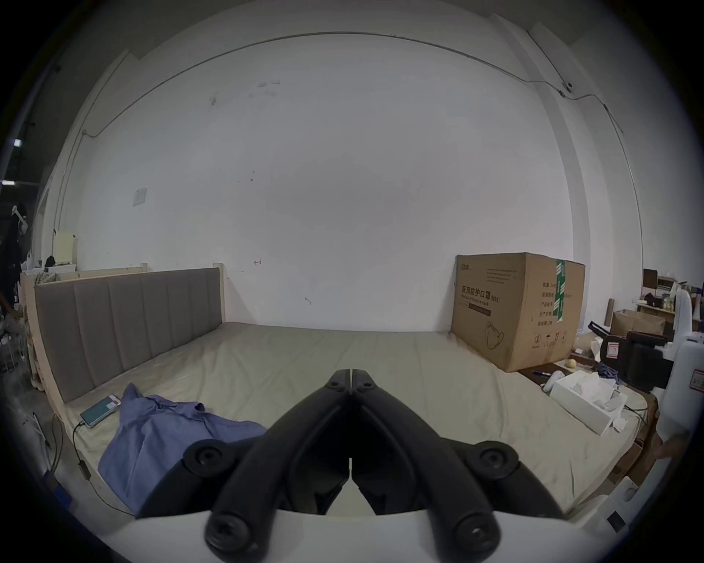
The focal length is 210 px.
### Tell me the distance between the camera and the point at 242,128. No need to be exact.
Depth: 112 centimeters.

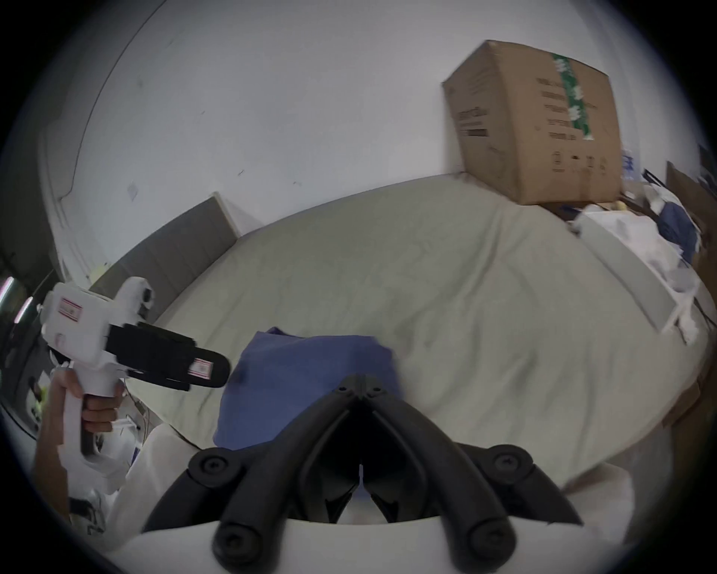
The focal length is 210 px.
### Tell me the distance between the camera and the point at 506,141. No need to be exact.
Depth: 42 centimeters.

